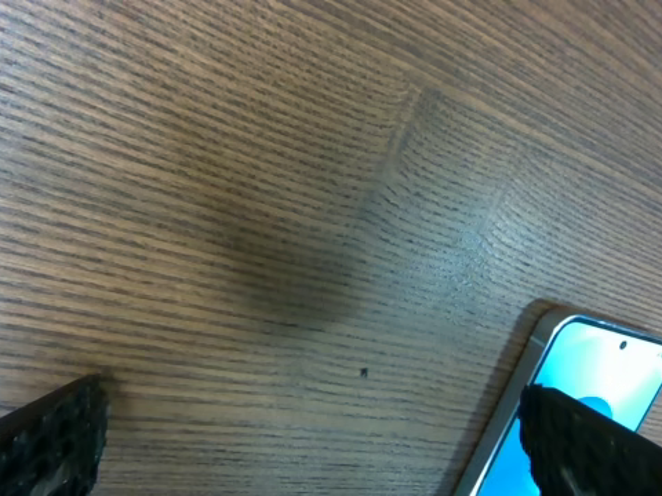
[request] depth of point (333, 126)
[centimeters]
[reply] 10.1cm
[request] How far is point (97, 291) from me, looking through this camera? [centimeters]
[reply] 9.1cm
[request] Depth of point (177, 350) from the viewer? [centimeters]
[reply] 10.2cm
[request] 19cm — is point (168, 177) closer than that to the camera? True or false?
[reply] True
